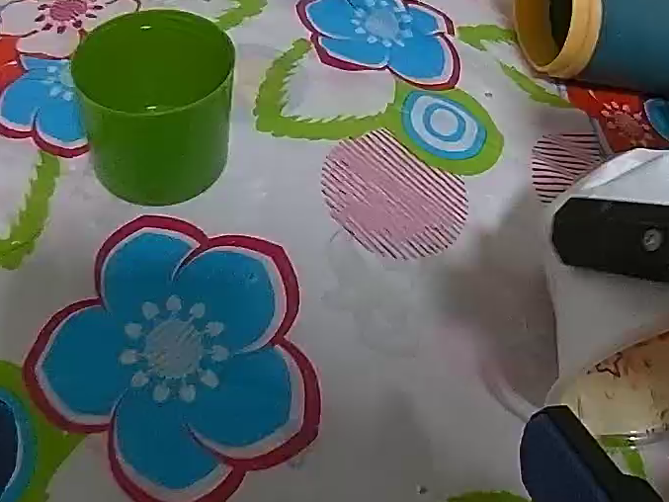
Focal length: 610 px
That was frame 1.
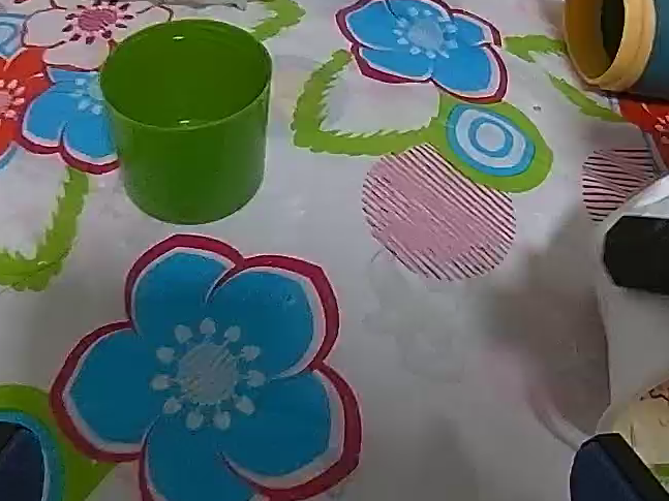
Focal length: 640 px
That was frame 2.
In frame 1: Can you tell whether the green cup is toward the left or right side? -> left
